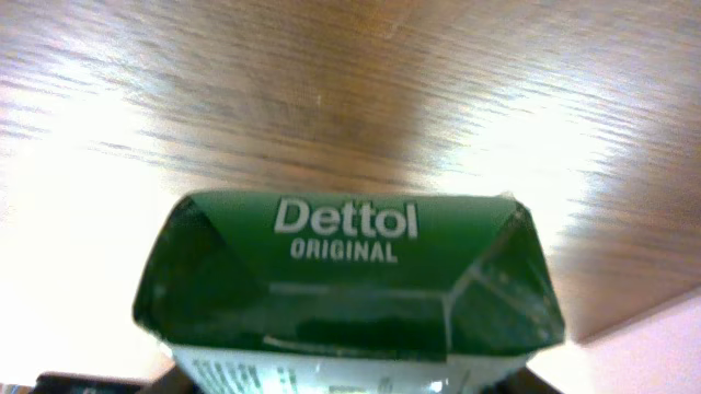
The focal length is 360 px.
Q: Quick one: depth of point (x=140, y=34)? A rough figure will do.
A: About 8 cm.
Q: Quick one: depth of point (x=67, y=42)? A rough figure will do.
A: About 8 cm.
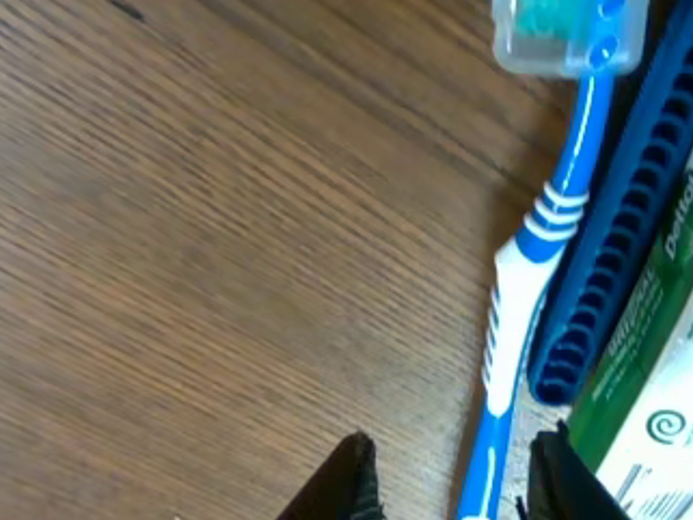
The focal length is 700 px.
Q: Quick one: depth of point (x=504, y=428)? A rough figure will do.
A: About 15 cm.
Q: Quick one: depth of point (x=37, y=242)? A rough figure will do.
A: About 15 cm.
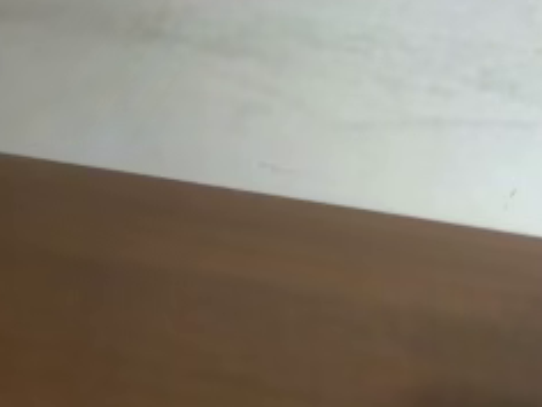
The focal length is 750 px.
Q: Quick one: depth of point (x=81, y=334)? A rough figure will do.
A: About 43 cm.
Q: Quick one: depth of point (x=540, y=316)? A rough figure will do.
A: About 52 cm.
